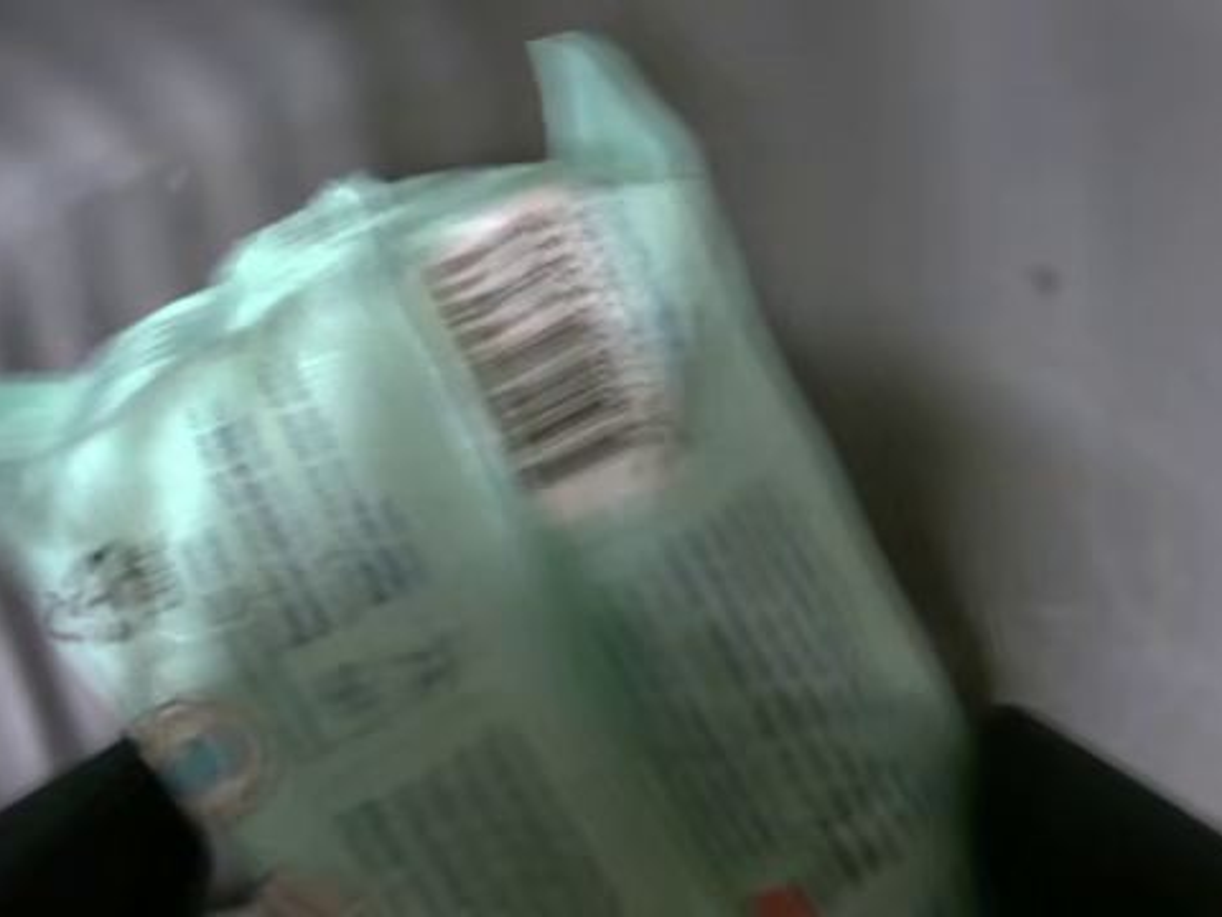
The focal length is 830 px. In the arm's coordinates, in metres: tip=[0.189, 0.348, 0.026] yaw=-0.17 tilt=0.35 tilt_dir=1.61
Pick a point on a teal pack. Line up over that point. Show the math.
Teal pack: at (416, 520)
Spot straight below the gripper: (578, 755)
Gap right in the picture ≈ -0.011 m
Gap up in the picture ≈ 0.032 m
Picture right, in the arm's axes = (cos(yaw), sin(yaw)) = (cos(-0.17), sin(-0.17)) = (0.986, -0.169)
Picture up, in the arm's axes = (-sin(yaw), cos(yaw)) = (0.169, 0.986)
Move = gap right × picture right + gap up × picture up = -0.011 × (0.986, -0.169) + 0.032 × (0.169, 0.986) = (-0.005, 0.033) m
Goal = tip + move = (0.189, 0.348) + (-0.005, 0.033) = (0.184, 0.381) m
Distance to move = √((-0.005)² + 0.033²) = 0.033 m
Lined up before the move (within 0.02 m)? 0.033 ≥ 0.02, so no
